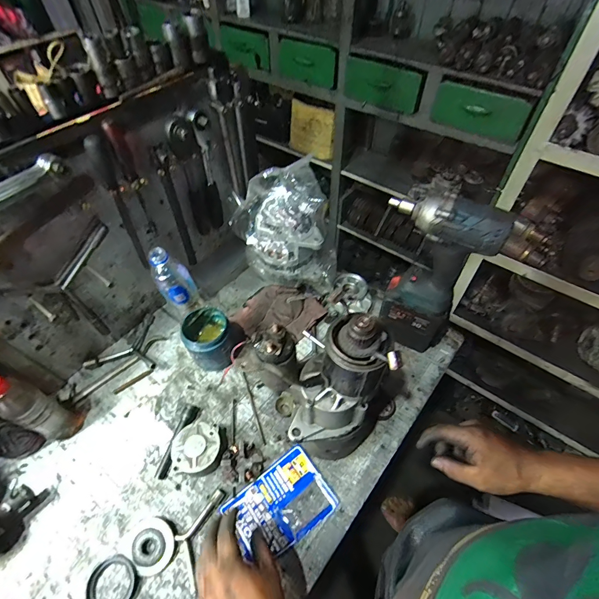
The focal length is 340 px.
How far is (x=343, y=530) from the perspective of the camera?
1.706 feet

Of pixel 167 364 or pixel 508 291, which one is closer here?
pixel 167 364

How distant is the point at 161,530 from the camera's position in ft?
1.653

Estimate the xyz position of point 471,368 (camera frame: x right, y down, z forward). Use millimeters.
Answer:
(749, 305, 1472)

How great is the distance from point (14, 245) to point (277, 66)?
1.225 metres

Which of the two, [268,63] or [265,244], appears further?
[268,63]

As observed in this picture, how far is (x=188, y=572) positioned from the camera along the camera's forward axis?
484 millimetres

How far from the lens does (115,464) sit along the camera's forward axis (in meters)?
0.583

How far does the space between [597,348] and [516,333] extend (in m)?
0.227

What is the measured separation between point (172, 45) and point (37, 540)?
78.6 cm

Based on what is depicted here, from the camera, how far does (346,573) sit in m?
1.096

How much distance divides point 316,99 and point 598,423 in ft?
5.458

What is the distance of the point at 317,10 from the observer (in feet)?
4.259

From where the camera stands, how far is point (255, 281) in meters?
0.838

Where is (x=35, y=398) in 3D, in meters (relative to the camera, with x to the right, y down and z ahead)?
(-0.413, 0.157, 0.533)

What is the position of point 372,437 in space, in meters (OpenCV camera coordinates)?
(0.131, 0.248, 0.601)

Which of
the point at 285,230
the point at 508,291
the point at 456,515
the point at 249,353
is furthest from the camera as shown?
the point at 508,291

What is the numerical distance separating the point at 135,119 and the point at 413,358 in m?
0.648

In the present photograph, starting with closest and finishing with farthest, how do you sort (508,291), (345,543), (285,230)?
1. (285,230)
2. (345,543)
3. (508,291)

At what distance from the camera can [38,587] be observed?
1.584 ft

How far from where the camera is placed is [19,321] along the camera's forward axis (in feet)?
1.821

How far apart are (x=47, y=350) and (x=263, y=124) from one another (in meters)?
1.385
